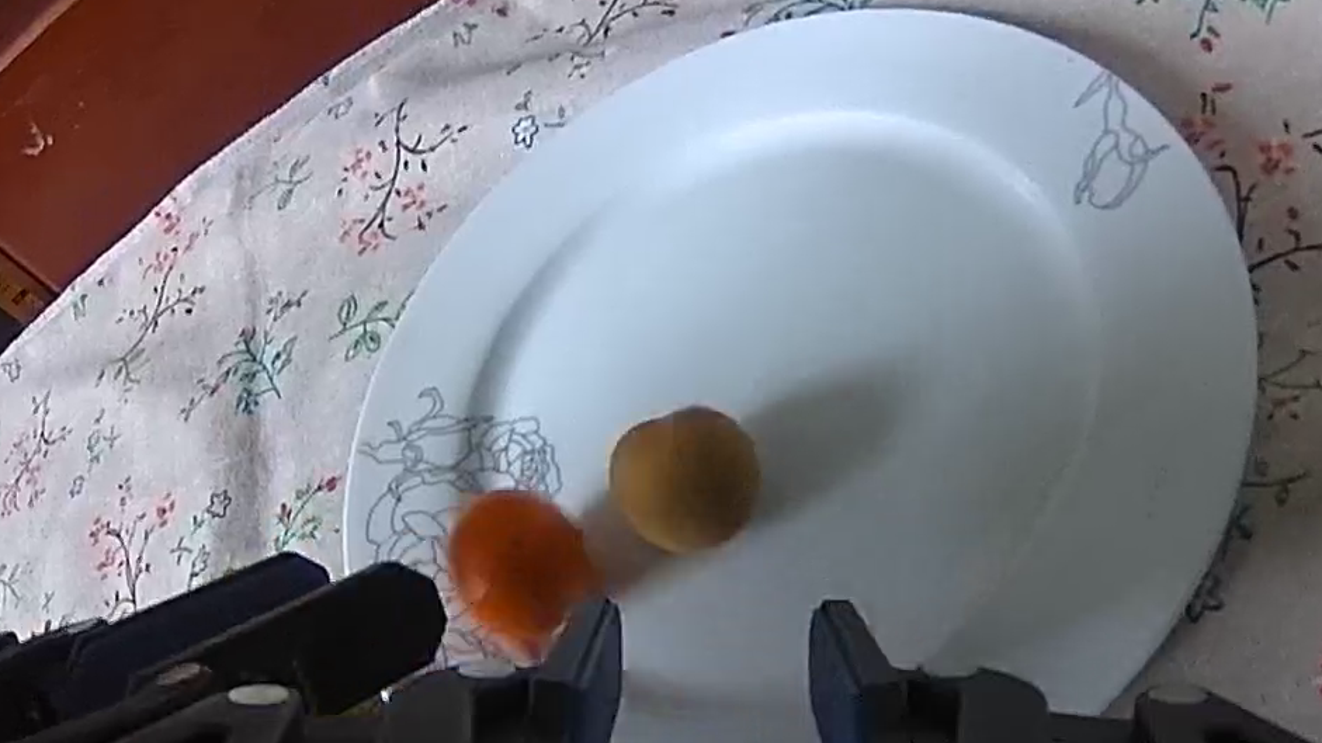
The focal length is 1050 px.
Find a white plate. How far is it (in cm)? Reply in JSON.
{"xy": [956, 274], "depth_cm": 21.1}
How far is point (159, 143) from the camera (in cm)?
36.3
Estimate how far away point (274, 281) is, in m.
0.332
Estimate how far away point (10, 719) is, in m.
0.150
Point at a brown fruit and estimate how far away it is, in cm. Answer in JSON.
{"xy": [683, 476], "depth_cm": 19.7}
